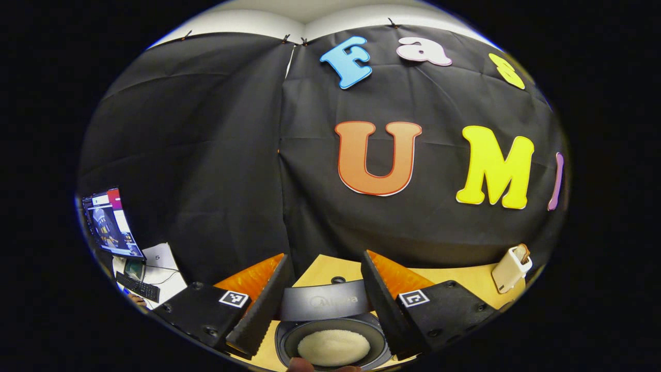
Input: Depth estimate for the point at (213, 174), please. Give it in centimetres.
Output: About 56.4 centimetres.
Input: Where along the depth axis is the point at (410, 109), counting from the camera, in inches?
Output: About 18.6 inches.
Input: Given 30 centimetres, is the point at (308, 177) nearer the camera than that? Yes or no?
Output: No.
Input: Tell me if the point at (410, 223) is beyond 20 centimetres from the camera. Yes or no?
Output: Yes.
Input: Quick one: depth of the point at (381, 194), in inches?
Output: About 22.7 inches.
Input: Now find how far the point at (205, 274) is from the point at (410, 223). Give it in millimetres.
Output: About 1015 millimetres.
